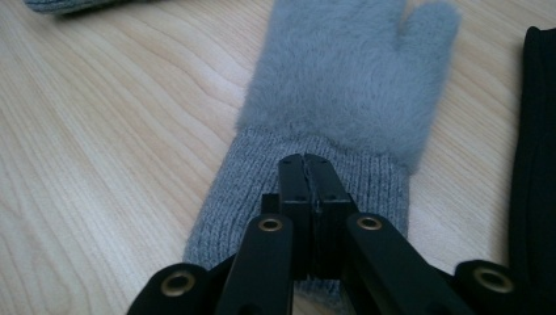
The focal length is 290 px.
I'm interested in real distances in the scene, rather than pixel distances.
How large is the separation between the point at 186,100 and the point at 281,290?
0.133 meters

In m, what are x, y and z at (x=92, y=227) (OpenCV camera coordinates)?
(-0.086, 0.033, 0.132)

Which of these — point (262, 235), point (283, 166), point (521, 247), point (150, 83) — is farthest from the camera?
point (150, 83)

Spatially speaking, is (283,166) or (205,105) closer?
(283,166)

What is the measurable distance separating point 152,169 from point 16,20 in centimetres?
15.0

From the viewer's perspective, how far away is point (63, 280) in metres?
0.123

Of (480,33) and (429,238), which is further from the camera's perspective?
(480,33)

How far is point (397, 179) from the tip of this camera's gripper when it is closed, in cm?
4.3

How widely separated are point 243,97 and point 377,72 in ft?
0.252

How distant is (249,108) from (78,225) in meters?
0.099

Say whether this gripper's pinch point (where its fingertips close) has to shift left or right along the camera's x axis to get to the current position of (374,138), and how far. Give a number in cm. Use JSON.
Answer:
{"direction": "right", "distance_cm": 3.7}

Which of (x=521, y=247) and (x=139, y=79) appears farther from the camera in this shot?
(x=139, y=79)

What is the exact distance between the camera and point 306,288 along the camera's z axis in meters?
0.093

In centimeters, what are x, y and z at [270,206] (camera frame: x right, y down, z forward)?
(-0.2, 1.5, 8.6)

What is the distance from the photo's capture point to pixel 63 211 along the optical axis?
135 millimetres

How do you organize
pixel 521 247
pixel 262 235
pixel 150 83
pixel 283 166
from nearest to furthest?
pixel 262 235 → pixel 283 166 → pixel 521 247 → pixel 150 83

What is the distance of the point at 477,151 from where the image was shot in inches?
5.82

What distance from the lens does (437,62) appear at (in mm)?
164

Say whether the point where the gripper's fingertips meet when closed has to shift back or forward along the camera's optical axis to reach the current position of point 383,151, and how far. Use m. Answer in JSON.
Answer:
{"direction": "forward", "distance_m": 0.019}

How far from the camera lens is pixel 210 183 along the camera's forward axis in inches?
5.46

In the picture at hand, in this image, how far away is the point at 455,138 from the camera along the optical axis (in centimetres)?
15.1

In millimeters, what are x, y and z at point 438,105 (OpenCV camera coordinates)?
(90, -29, 158)

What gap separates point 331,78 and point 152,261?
130mm

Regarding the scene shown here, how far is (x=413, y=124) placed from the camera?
0.140 m

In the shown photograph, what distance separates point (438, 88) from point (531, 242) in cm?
8.5

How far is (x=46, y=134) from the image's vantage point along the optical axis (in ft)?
0.495

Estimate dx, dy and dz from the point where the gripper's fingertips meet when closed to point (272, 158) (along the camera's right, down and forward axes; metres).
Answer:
(-0.011, -0.006, 0.017)
